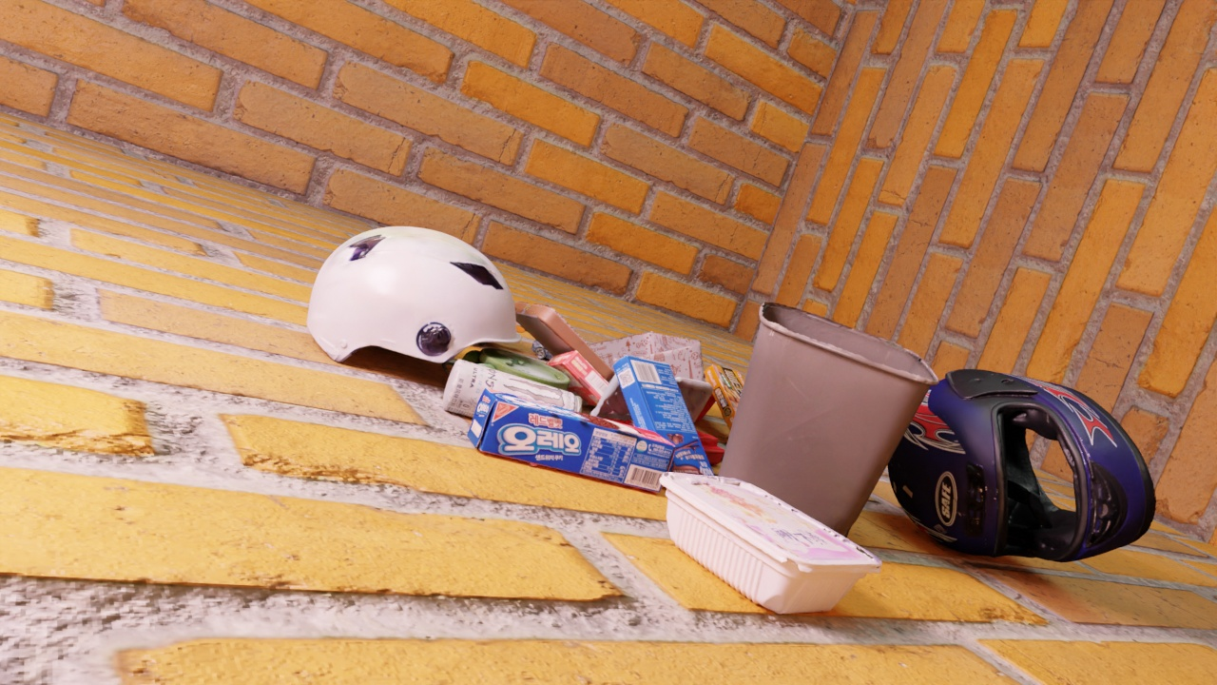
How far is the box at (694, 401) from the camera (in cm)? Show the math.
Endpoints: (597, 402), (723, 454)
Actual size ≈ 17.2 cm
Apparent size = √((723 - 597)² + (454 - 402)²) = 136 px
Focal length ≈ 870 px
Depth = focal length × actual size / apparent size = 870 × 17.2 / 136 = 110.0 cm
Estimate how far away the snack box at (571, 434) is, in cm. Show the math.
Endpoints: (471, 418), (669, 468)
Actual size ≈ 20.9 cm
Apparent size = √((669 - 471)² + (468 - 418)²) = 204 px
Depth = focal length × actual size / apparent size = 870 × 20.9 / 204 = 89.1 cm
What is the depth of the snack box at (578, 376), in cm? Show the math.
Endpoints: (555, 355), (601, 400)
Actual size ≈ 8.5 cm
Apparent size = √((601 - 555)² + (400 - 355)²) = 64 px
Depth = focal length × actual size / apparent size = 870 × 8.5 / 64 = 115.5 cm
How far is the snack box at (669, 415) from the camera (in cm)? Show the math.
Endpoints: (636, 356), (682, 472)
Actual size ≈ 14.3 cm
Apparent size = √((682 - 636)² + (472 - 356)²) = 125 px
Depth = focal length × actual size / apparent size = 870 × 14.3 / 125 = 99.5 cm
